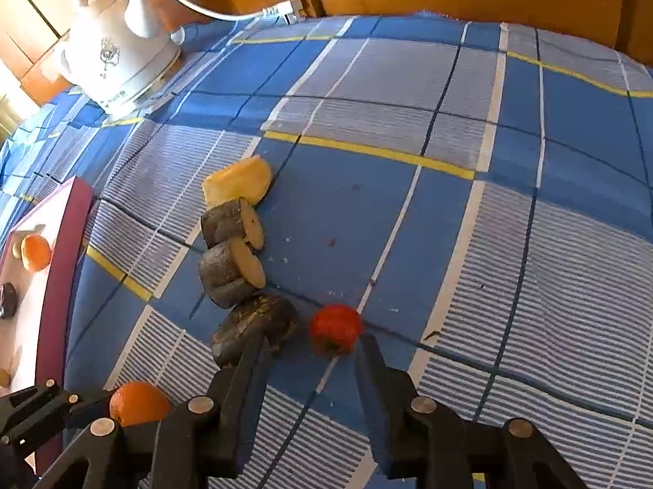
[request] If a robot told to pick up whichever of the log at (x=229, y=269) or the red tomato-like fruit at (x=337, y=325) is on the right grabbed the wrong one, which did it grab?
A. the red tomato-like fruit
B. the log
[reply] B
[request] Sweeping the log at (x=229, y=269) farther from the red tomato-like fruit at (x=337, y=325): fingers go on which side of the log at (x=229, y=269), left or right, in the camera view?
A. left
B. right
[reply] B
